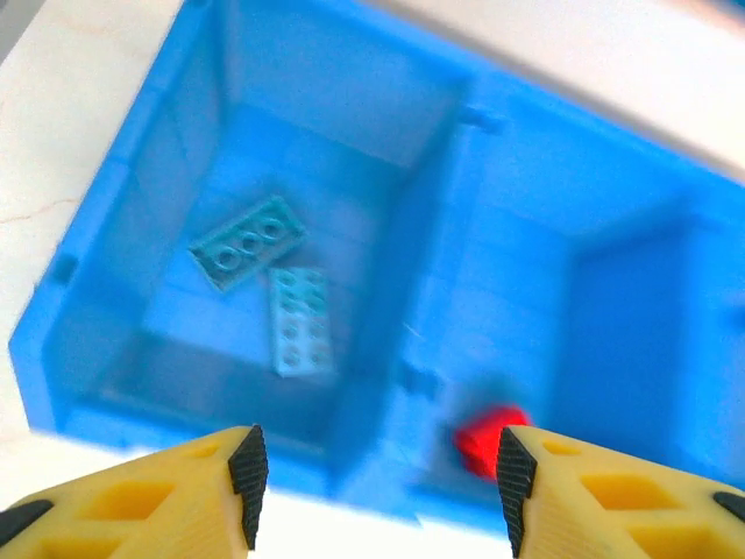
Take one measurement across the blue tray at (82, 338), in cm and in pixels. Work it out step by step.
True size ~ 23.6 cm
Edge pixels: (355, 505), (464, 50)
Size in pixels = sqrt((464 - 355)**2 + (505 - 50)**2) = 468 px
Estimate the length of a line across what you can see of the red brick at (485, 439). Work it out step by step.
True size ~ 4.7 cm
Edge pixels: (468, 468), (505, 407)
Size in pixels = sqrt((505 - 468)**2 + (468 - 407)**2) = 71 px
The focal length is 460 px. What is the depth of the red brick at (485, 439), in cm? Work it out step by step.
Distance = focal length * true size / size in pixels = 460 * 4.7 / 71 = 30.5 cm
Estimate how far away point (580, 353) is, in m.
0.316
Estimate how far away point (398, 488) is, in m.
0.204
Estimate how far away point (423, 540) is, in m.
0.290
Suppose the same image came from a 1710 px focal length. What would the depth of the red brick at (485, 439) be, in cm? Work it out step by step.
Distance = focal length * true size / size in pixels = 1710 * 4.7 / 71 = 113.2 cm
